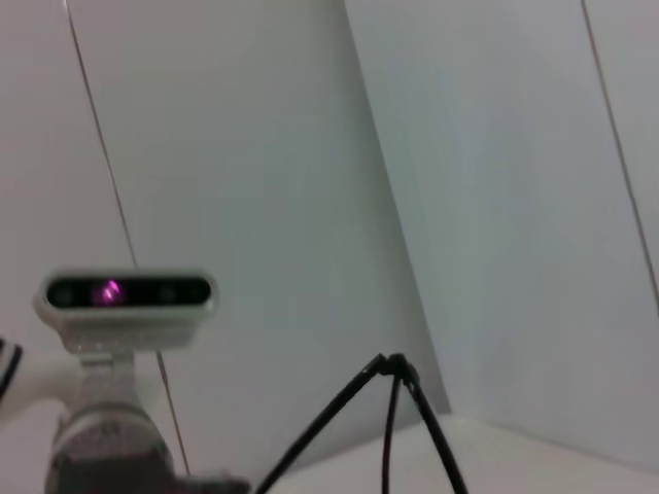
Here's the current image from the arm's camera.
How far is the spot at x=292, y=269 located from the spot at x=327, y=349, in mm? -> 118 millimetres
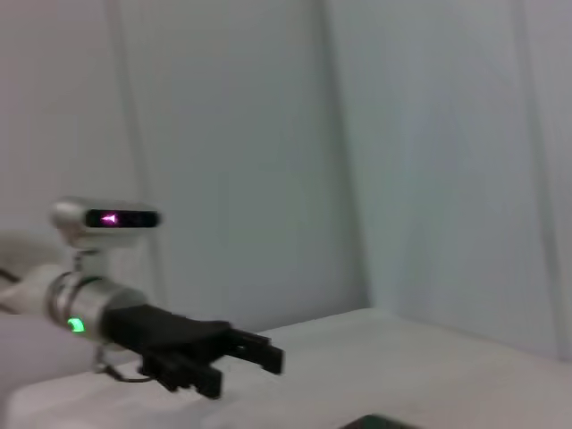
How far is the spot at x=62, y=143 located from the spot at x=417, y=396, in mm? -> 565 millimetres
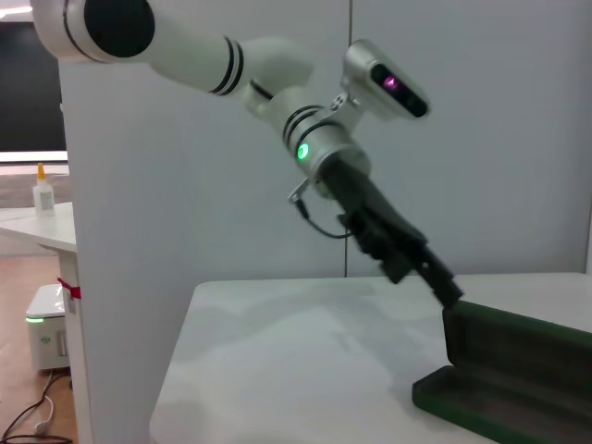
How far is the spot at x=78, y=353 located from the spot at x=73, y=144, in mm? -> 761 millimetres
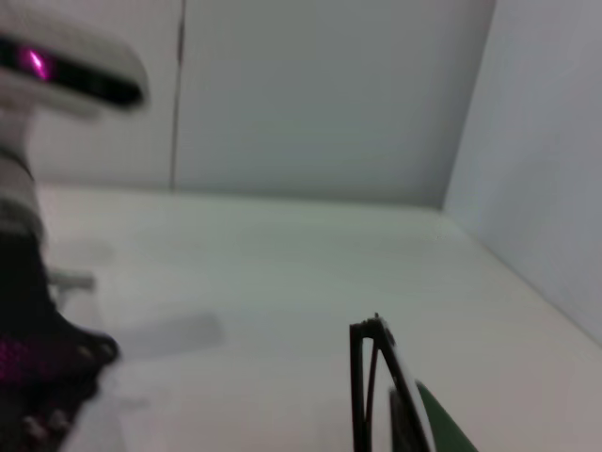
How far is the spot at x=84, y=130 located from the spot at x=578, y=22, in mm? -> 519 millimetres
